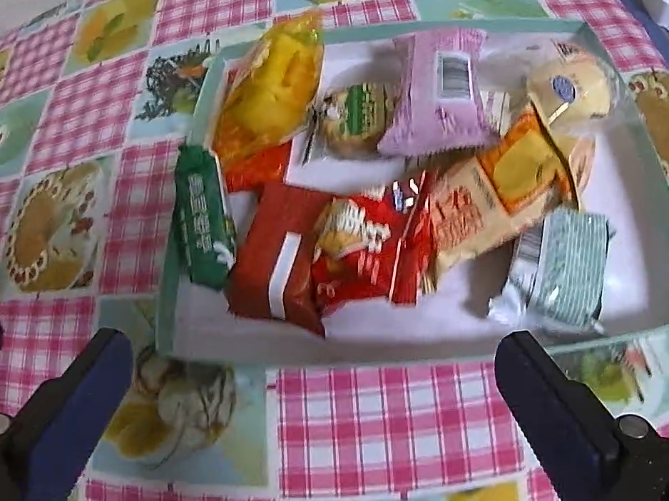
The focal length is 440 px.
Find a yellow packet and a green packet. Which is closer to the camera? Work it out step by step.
Yellow packet: pixel (272, 92), depth ≈ 24.6 cm
Green packet: pixel (205, 224), depth ≈ 22.1 cm
Compare the depths: 22.1 < 24.6
Answer: green packet
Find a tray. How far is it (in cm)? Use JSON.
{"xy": [649, 285], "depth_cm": 19.4}
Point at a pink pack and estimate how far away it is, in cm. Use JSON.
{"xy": [438, 115], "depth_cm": 21.4}
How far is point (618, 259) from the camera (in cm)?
20.7
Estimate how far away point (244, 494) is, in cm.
18.9
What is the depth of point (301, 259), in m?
0.222
